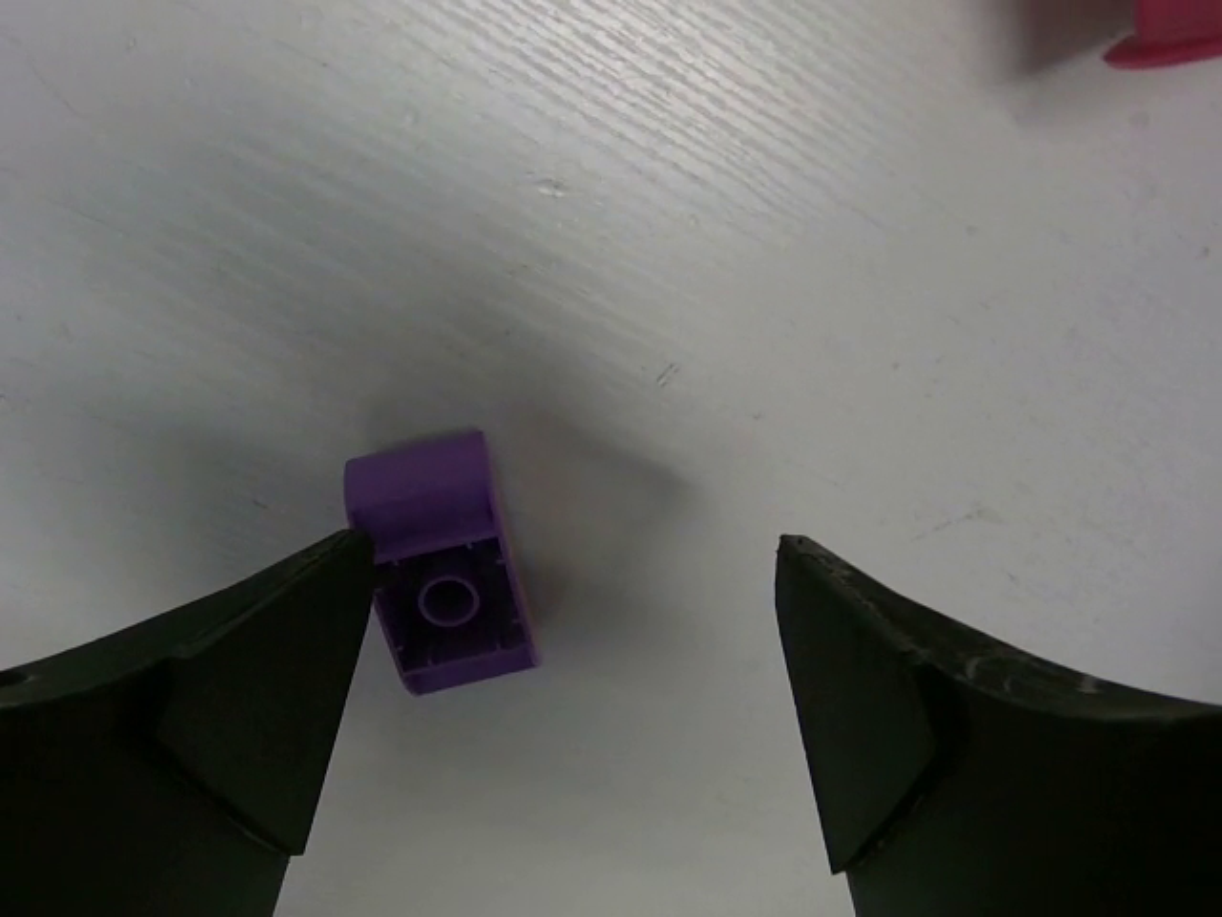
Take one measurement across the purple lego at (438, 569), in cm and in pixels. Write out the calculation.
Actual size ~ 5.8 cm
Opposite edges: (408, 445), (466, 683)
Apparent size = sqrt((466 - 408)**2 + (683 - 445)**2) = 245 px
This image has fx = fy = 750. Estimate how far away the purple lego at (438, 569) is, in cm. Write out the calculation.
Distance from the camera = focal length * actual size / apparent size = 750 * 5.8 / 245 = 17.8 cm
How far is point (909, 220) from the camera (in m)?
0.171
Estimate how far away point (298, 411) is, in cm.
16.6
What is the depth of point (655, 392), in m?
0.178
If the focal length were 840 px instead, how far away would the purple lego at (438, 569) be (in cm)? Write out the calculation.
Distance from the camera = focal length * actual size / apparent size = 840 * 5.8 / 245 = 19.9 cm
